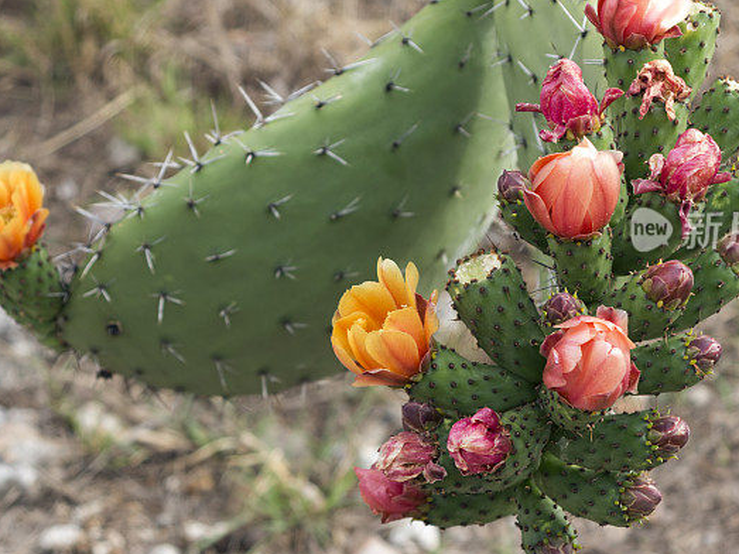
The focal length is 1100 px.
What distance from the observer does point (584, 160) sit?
913 mm

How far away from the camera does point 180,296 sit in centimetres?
151

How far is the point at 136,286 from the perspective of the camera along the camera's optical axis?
1.50 metres

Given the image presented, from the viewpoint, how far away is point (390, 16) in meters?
3.48

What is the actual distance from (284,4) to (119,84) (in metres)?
0.55

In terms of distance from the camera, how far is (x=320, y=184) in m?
1.47

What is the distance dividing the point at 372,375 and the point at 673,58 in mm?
435

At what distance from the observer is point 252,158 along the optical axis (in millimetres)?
1447

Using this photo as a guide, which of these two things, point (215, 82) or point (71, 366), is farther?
point (215, 82)

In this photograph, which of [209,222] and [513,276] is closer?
[513,276]

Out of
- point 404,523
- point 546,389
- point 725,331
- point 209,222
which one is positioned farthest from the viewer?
point 725,331

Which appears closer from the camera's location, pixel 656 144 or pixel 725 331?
pixel 656 144

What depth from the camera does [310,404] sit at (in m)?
2.71

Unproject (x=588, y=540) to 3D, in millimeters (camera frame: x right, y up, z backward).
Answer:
(481, -578, -2447)

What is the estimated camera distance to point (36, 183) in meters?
1.44

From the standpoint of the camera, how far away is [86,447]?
99.3 inches

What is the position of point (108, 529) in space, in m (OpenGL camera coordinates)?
(-0.56, -0.54, -2.42)

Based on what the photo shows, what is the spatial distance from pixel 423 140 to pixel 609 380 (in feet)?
2.26

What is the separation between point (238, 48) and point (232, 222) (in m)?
1.96

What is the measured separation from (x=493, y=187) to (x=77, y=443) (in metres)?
1.36

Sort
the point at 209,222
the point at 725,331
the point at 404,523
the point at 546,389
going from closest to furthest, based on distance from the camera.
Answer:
the point at 546,389
the point at 209,222
the point at 404,523
the point at 725,331

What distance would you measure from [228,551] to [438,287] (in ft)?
3.25

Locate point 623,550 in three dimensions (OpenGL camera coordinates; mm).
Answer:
(556, -597, -2434)
